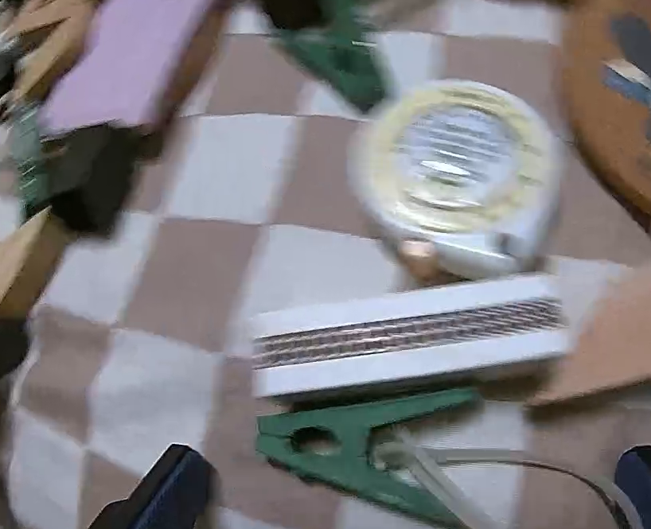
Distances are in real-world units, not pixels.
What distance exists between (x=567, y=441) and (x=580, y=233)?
0.169 feet

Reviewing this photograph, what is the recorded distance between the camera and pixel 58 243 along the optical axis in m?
0.15

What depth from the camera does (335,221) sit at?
0.413 feet

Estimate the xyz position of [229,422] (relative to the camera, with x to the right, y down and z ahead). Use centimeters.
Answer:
(-2.5, 3.8, 11.7)

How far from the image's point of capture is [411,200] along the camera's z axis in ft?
0.36

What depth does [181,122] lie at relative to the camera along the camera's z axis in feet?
0.50

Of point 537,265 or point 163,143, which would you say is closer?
point 537,265

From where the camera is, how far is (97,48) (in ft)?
0.54

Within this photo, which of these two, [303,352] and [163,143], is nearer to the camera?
[303,352]

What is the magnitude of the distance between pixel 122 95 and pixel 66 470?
12.1 centimetres

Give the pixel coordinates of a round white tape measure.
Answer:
(461, 175)

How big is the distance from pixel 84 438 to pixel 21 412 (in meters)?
0.03

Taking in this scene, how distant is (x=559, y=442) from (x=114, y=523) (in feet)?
0.32

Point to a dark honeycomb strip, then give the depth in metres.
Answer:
(408,332), 0.098 metres

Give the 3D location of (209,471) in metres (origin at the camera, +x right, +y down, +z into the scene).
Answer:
(-0.030, 0.049, 0.110)

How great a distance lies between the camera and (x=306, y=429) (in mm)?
108

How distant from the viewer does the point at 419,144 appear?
114mm

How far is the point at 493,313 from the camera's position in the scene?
0.10 metres
